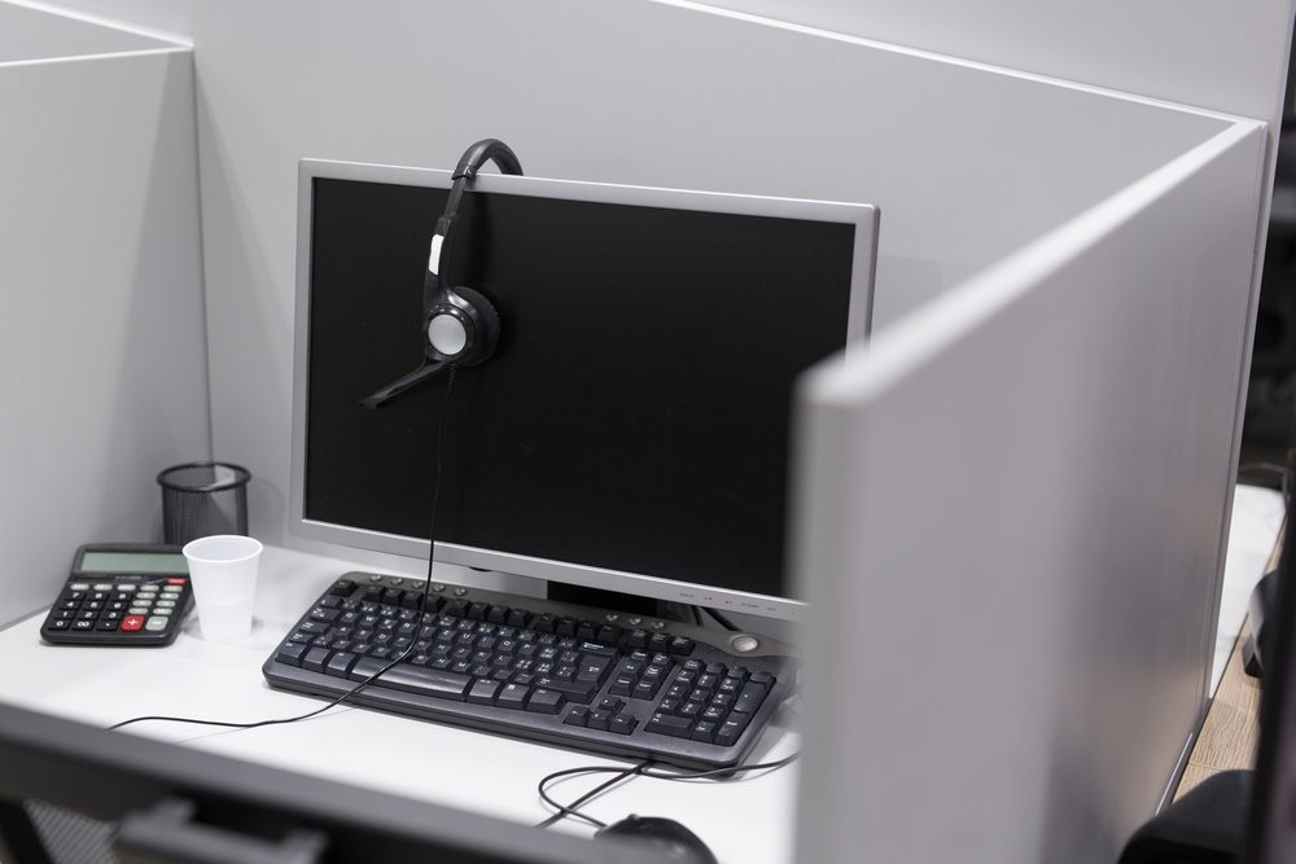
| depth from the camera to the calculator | 1.8 metres |
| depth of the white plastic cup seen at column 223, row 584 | 1.8 metres |
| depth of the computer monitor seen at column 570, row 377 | 1.7 metres |
